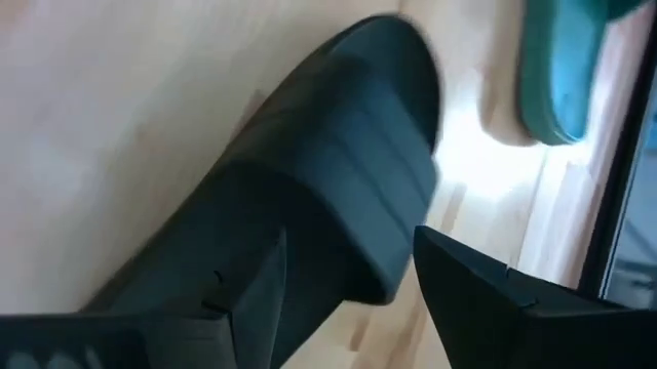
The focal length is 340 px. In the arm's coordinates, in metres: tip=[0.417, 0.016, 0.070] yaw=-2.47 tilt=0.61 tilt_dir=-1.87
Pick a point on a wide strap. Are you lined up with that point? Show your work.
Wide strap: at (339, 174)
Going straight down, the gripper lands at: (312, 226)
Gap right in the image: about 0.008 m
Gap up in the image: about 0.022 m
Image right, in the arm's axes = (cos(yaw), sin(yaw)) = (cos(-2.47), sin(-2.47)) = (-0.783, -0.622)
Image up, in the arm's axes = (-sin(yaw), cos(yaw)) = (0.622, -0.783)
Move = gap right * image right + gap up * image up = 0.008 * (-0.783, -0.622) + 0.022 * (0.622, -0.783) = (0.007, -0.022) m
Target = tip + move = (0.417, 0.016) + (0.007, -0.022) = (0.424, -0.006) m
Distance to move = sqrt(0.007^2 + (-0.022)^2) = 0.023 m
Lined up (within 0.02 m)? 0.023 >= 0.02, so no
